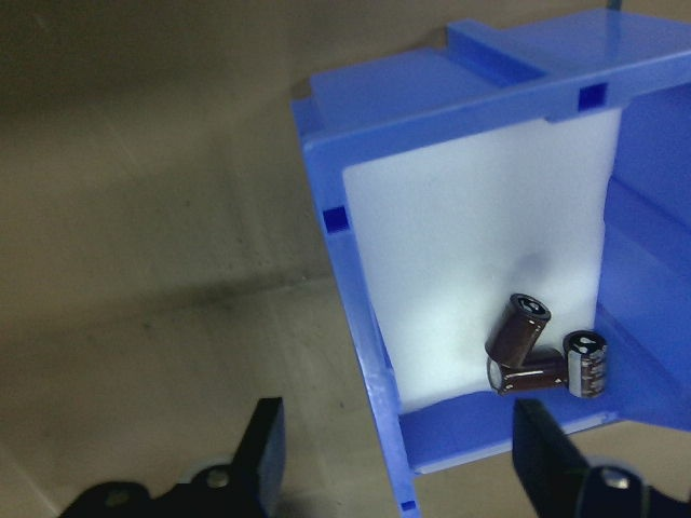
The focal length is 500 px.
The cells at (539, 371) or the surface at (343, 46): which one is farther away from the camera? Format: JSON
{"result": "cells at (539, 371)"}

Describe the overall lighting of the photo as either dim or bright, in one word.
Dim

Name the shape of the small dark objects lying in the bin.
Short cylinders

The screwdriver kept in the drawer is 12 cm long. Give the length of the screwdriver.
12 cm

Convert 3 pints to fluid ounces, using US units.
48 fluid ounces

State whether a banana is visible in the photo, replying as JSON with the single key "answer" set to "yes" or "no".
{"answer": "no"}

